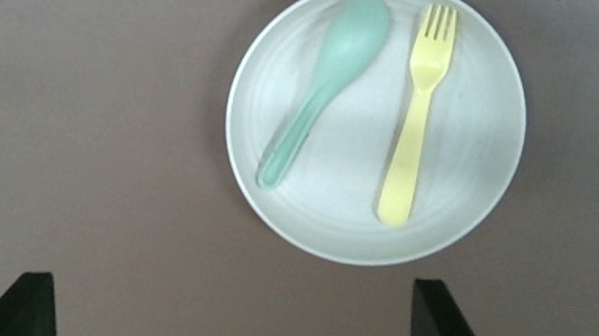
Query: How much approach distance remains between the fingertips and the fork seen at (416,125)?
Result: 25.5 cm forward.
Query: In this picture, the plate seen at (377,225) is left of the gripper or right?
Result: Looks like right.
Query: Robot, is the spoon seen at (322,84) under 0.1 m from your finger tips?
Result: no
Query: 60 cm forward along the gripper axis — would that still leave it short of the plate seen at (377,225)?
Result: no
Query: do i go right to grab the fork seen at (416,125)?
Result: yes
